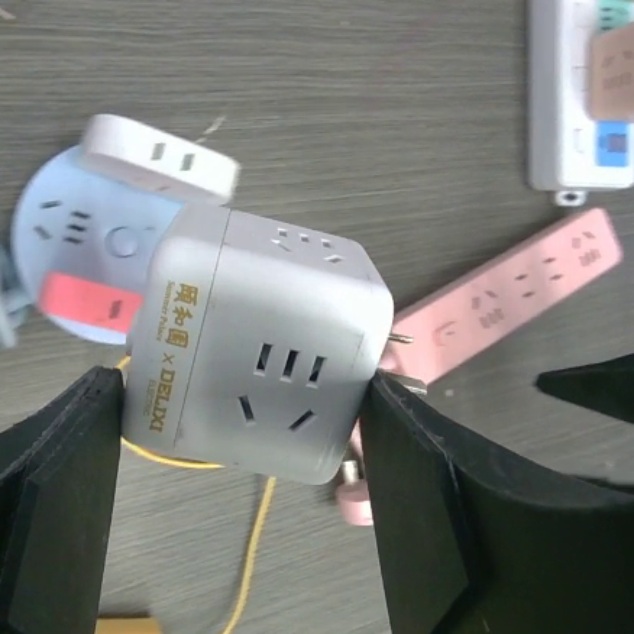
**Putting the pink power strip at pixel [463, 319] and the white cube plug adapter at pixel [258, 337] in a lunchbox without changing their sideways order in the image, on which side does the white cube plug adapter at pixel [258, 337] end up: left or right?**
left

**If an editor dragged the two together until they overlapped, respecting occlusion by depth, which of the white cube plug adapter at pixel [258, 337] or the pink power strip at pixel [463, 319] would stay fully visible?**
the white cube plug adapter

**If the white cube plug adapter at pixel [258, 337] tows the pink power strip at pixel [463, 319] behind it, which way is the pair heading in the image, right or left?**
left

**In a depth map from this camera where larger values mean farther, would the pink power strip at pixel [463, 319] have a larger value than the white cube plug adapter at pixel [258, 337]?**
yes

